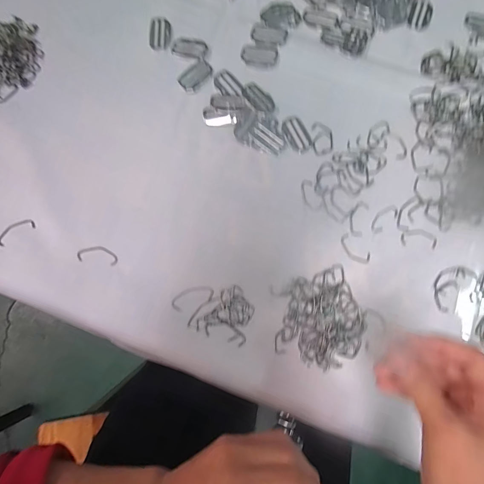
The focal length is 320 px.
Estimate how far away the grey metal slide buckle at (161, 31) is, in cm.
40.9
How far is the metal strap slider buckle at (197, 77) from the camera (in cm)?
39.6
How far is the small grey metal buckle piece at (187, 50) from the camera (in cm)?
40.5
